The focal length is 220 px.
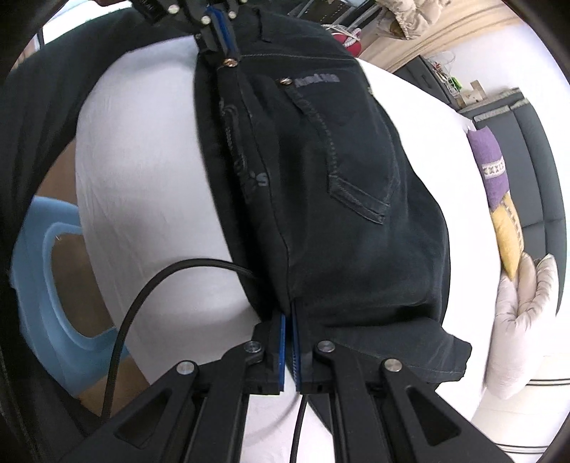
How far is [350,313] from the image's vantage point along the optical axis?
15.7 centimetres

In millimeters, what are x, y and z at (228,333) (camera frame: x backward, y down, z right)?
(-146, 63, -42)

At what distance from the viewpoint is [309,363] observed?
2.91 inches

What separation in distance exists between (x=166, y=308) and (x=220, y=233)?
66 mm

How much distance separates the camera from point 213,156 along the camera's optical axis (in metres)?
0.148

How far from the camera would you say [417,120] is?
0.347 metres

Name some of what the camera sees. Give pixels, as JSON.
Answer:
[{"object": "cable", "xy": [143, 296]}]

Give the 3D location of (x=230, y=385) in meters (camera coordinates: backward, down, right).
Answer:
(-0.057, 0.044, -0.017)

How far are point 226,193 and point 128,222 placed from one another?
7.4cm

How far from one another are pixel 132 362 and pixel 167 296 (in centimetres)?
6.2

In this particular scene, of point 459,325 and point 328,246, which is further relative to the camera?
point 459,325

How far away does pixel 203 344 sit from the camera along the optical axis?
5.39 inches

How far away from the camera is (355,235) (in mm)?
157

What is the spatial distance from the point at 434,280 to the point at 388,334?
77 mm

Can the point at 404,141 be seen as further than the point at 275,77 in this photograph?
Yes

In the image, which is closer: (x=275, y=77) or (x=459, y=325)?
(x=275, y=77)

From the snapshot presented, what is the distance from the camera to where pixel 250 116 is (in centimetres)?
13.1

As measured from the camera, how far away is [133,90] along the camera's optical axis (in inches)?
4.60
